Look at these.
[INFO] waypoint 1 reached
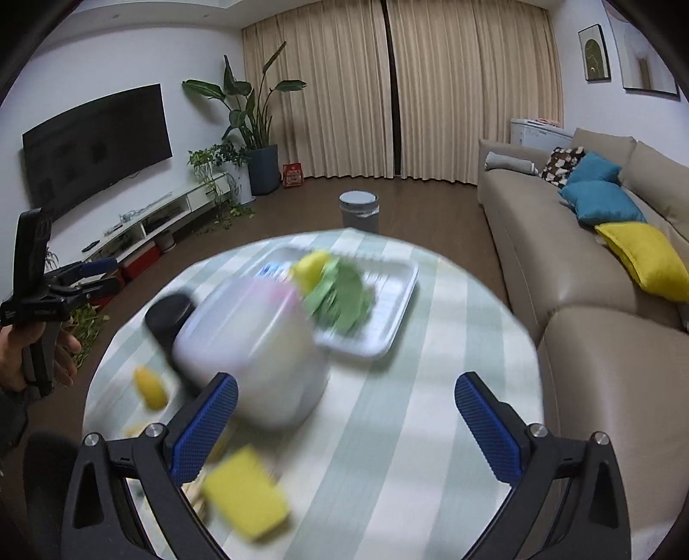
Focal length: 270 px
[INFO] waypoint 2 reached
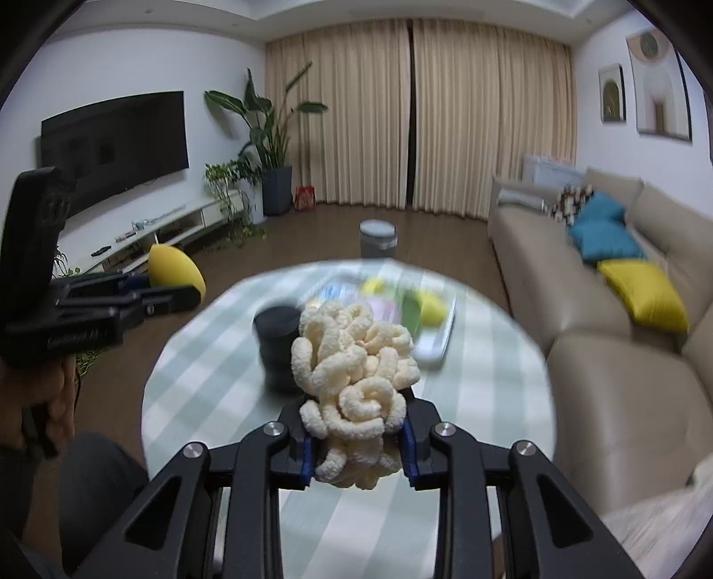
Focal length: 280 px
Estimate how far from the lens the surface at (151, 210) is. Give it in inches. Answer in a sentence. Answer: In camera coordinates, the surface at (151, 210) has a depth of 63.1 inches.
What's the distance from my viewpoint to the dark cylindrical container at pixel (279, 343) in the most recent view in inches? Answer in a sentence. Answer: Looking through the camera, the dark cylindrical container at pixel (279, 343) in the most recent view is about 12.1 inches away.
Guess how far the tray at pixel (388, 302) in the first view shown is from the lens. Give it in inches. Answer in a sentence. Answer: Measured from the camera, the tray at pixel (388, 302) in the first view shown is 14.4 inches away.
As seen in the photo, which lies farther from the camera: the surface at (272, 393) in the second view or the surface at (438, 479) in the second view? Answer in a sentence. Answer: Given the surface at (272, 393) in the second view and the surface at (438, 479) in the second view, the farther one from the lens is the surface at (272, 393) in the second view.
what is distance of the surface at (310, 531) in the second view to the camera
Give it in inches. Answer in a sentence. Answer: The range from the camera to the surface at (310, 531) in the second view is 8.0 inches.
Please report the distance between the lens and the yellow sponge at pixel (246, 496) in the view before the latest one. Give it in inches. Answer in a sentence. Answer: The depth at the yellow sponge at pixel (246, 496) in the view before the latest one is 5.9 inches.
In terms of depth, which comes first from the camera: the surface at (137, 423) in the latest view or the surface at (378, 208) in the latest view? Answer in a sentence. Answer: For the surface at (137, 423) in the latest view versus the surface at (378, 208) in the latest view, closer to the camera is the surface at (137, 423) in the latest view.
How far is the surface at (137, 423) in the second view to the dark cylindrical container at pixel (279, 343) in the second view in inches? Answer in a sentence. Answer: The surface at (137, 423) in the second view and the dark cylindrical container at pixel (279, 343) in the second view are 38.9 inches apart.
